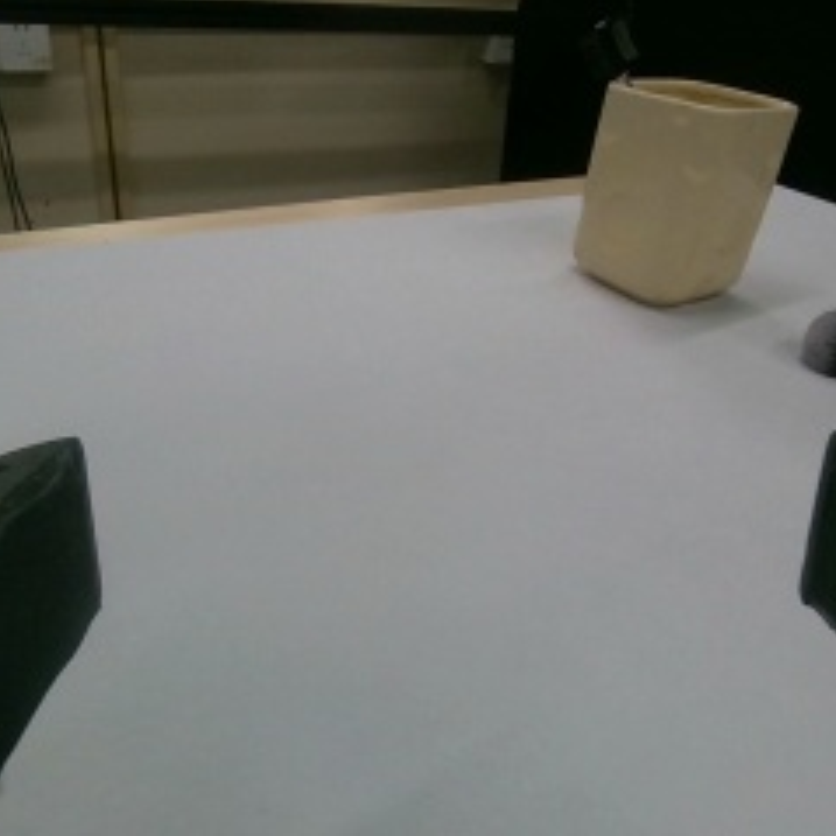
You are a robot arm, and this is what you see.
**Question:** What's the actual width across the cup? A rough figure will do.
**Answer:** 94 mm

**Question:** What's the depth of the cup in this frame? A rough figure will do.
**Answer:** 391 mm

